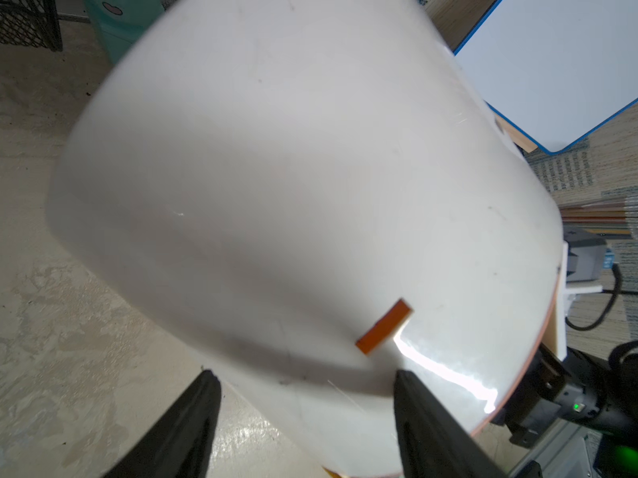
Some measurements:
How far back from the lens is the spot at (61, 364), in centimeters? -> approx. 22.8 cm
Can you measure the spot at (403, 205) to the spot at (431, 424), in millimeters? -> approx. 58 mm
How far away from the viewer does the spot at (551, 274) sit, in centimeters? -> approx. 12.7 cm
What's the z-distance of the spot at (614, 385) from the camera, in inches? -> approx. 8.7 in
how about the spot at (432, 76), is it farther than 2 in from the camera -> yes
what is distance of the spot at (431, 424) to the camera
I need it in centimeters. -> approx. 7.2 cm
